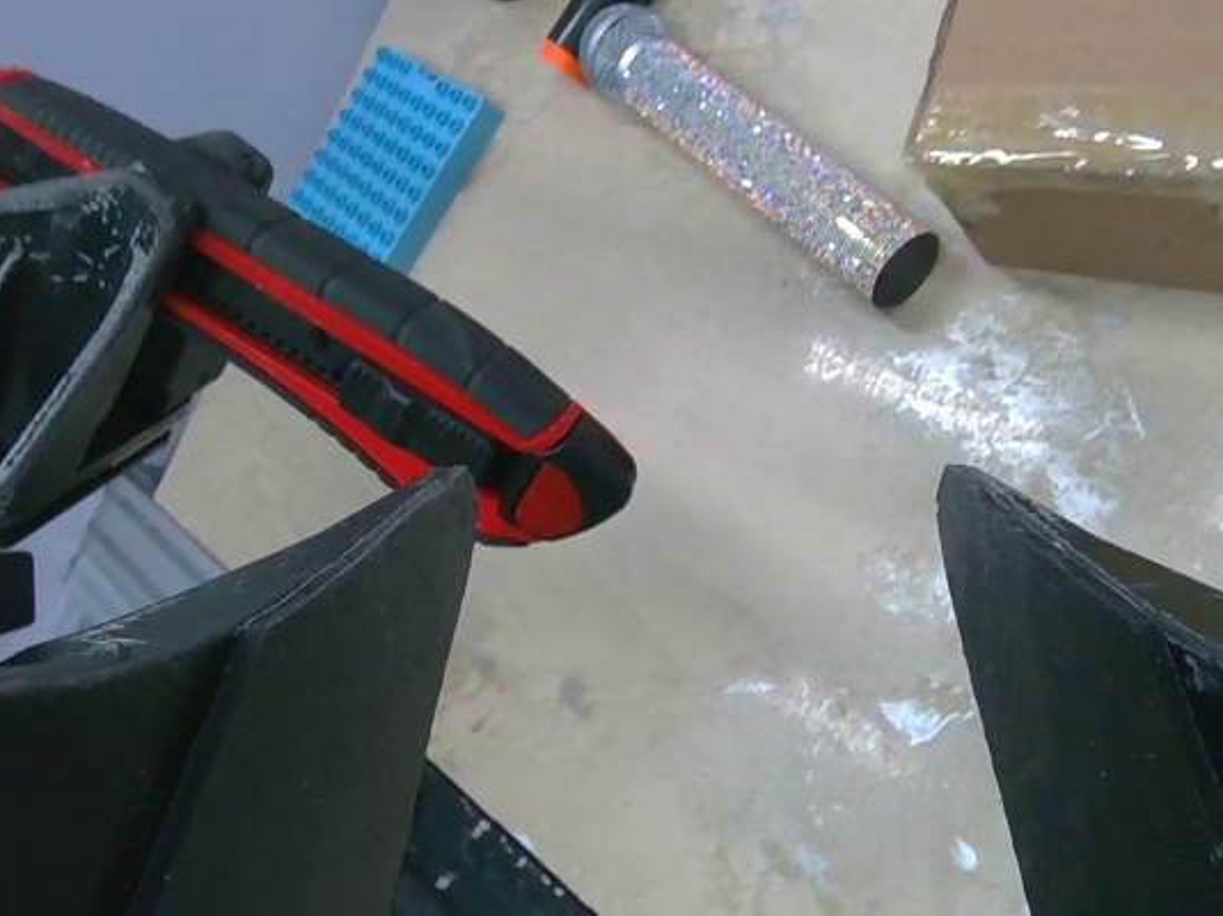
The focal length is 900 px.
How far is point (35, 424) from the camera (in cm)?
17.0
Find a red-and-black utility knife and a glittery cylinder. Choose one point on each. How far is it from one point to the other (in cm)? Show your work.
Red-and-black utility knife: pixel (374, 356), depth ≈ 16.6 cm
Glittery cylinder: pixel (800, 188), depth ≈ 38.3 cm
Difference in the image plane ≈ 12.6 cm
Depth difference = 38.3 − 16.6 = 21.7 cm
Distance = √(difference in the image plane² + depth difference²) = √(12.6² + 21.7²) = 25.1 cm
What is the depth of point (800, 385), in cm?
40.0
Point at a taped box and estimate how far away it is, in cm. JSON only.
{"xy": [1132, 131], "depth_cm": 25.1}
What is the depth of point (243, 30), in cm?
62.3
